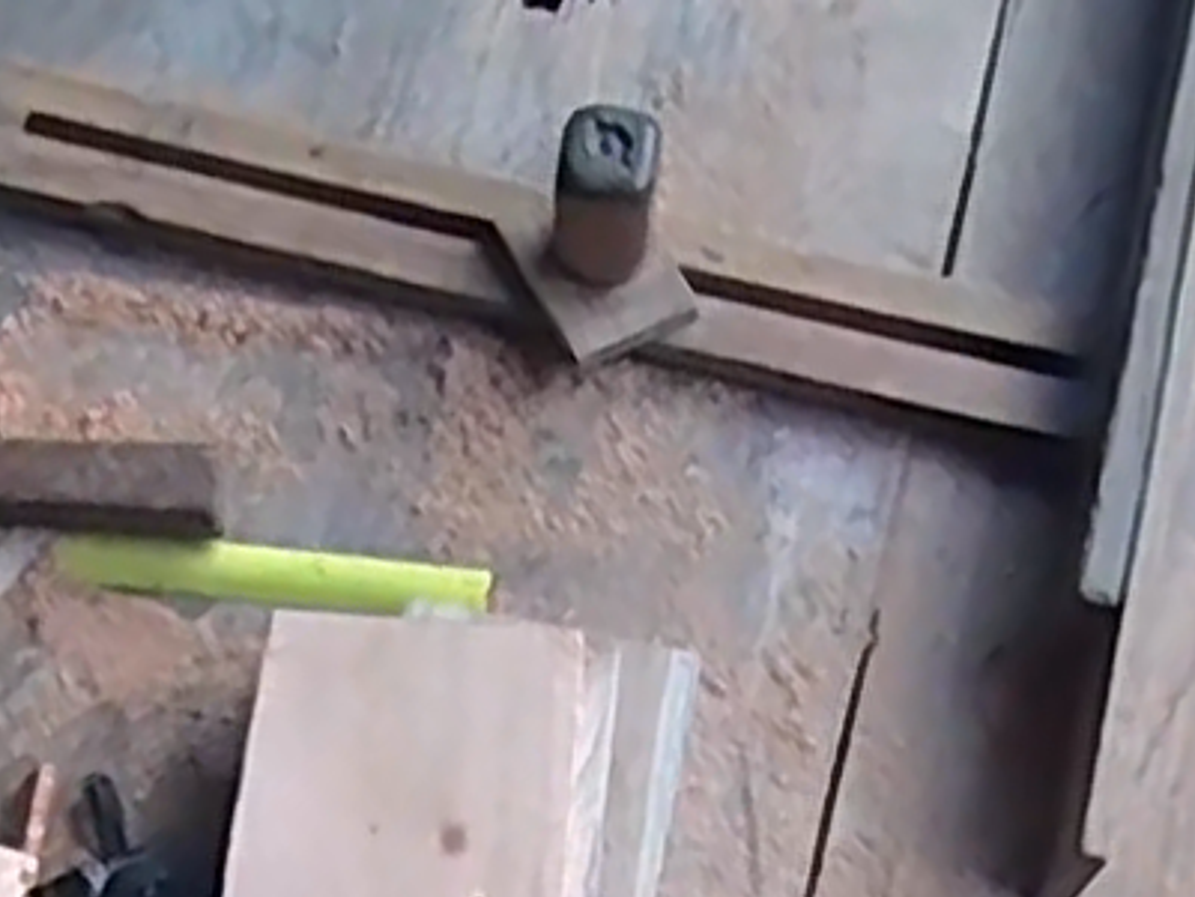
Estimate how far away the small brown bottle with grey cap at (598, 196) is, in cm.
63.6
